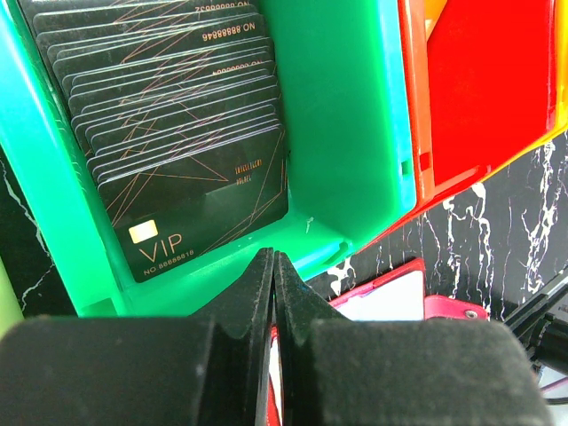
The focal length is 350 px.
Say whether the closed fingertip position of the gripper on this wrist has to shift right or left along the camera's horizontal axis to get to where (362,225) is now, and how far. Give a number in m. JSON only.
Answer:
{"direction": "right", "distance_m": 0.042}

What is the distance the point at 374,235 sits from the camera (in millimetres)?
163

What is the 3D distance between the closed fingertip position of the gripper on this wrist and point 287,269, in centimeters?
3.4

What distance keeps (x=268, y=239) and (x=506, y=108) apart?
163mm

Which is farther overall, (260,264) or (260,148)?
(260,148)

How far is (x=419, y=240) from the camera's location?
278mm

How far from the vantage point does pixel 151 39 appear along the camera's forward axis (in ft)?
0.436

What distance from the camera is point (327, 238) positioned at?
0.179 metres

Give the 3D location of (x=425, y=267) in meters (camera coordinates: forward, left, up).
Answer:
(0.289, -0.124, -0.043)

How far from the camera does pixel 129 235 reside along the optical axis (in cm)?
14.8

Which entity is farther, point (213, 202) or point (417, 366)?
point (213, 202)

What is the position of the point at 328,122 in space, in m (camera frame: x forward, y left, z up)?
(0.154, -0.023, 0.041)

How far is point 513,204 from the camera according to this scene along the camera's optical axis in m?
0.352

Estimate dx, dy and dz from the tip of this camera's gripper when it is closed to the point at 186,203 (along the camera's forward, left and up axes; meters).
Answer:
(0.009, 0.040, 0.024)

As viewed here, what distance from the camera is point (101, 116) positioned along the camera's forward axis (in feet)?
0.427

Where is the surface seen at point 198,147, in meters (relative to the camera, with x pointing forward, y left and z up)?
(0.154, 0.035, 0.030)

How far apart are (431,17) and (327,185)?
12.9 centimetres

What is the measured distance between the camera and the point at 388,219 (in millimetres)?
150

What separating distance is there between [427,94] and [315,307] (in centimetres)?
9.9

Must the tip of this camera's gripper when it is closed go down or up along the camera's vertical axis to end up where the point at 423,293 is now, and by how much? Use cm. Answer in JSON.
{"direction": "down", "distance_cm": 4.4}

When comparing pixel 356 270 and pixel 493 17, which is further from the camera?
pixel 356 270

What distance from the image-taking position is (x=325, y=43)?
0.136 m

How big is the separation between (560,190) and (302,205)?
38.6cm

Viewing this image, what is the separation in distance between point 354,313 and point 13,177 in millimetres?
208

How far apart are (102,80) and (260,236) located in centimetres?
10.1

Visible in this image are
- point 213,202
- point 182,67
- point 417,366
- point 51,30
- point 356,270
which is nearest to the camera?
point 417,366

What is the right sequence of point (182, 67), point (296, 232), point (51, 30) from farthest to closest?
point (296, 232) → point (182, 67) → point (51, 30)
